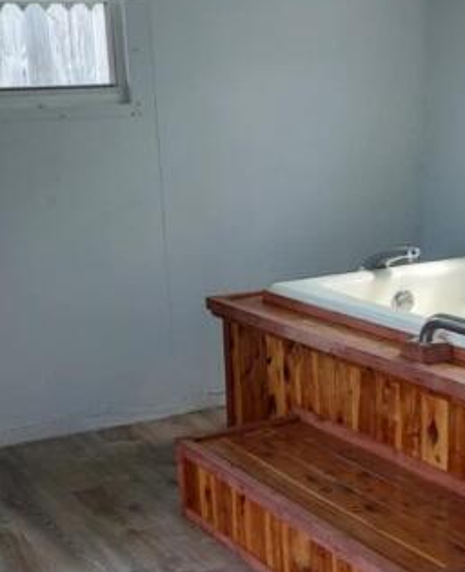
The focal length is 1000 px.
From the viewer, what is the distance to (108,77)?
137 inches

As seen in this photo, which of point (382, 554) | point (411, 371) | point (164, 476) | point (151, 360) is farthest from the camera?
point (151, 360)

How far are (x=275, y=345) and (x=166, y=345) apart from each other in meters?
0.81

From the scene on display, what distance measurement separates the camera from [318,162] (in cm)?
384

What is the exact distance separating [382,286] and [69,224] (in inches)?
42.2

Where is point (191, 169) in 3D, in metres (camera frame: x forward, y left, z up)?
(3.61, 0.14, 0.40)

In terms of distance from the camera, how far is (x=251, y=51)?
12.0ft

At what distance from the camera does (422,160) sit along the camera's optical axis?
4.02 meters

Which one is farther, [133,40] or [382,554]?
[133,40]

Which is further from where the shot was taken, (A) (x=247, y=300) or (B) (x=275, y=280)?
(B) (x=275, y=280)

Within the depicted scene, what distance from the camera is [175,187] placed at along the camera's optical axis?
359 cm

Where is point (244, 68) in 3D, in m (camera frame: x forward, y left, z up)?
(3.65, -0.04, 0.76)

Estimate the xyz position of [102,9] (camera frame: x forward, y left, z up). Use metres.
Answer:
(3.46, 0.43, 0.91)

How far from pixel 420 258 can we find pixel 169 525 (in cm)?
180

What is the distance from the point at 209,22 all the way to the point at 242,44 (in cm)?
14

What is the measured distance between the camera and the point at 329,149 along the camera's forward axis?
3850mm

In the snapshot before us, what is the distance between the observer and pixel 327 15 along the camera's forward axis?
12.3 ft

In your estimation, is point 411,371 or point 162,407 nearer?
point 411,371

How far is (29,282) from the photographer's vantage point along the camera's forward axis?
3412 mm

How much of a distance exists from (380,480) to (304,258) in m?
1.60

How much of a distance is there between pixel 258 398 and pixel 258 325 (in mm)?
265

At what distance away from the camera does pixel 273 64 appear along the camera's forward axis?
3.70m

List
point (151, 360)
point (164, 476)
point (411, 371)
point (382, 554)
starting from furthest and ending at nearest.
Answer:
point (151, 360)
point (164, 476)
point (411, 371)
point (382, 554)
